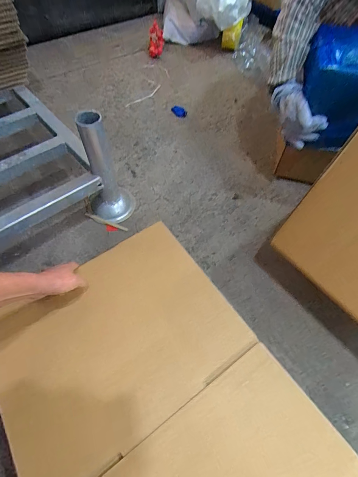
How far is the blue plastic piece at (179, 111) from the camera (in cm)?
105.8
